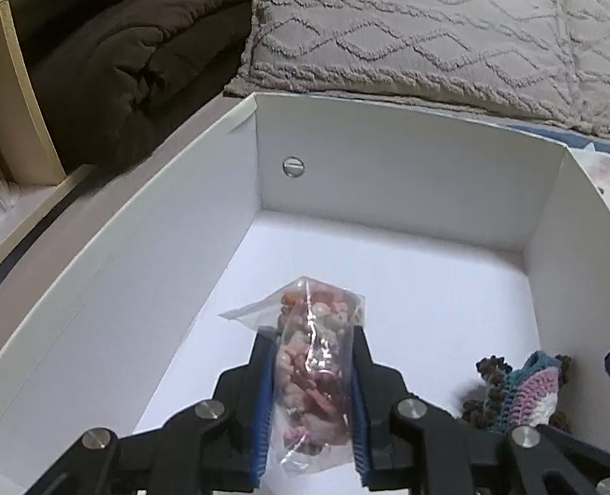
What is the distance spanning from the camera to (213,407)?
3.05 inches

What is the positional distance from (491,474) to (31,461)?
0.165 m

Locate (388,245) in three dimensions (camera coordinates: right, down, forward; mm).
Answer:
(72, -2, 317)

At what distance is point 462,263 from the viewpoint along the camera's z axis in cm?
30.2

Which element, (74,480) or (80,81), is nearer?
(74,480)

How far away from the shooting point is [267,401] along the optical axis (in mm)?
87

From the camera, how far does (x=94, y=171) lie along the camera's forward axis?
1.493 feet

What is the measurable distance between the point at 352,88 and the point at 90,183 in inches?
17.59

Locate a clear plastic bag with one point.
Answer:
(313, 374)

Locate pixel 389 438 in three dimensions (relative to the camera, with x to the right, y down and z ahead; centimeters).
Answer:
(1.8, 4.2, 7.2)

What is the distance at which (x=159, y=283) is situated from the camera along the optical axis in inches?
7.97

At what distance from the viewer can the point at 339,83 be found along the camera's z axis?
601 mm

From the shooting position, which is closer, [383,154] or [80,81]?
[383,154]

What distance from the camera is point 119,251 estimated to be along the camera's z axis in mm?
161

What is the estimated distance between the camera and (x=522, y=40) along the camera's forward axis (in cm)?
54.1

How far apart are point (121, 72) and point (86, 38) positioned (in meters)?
0.097

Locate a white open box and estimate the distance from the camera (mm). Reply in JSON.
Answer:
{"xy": [402, 143], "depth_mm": 279}

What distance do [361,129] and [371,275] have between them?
11.6cm

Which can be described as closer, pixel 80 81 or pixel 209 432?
pixel 209 432
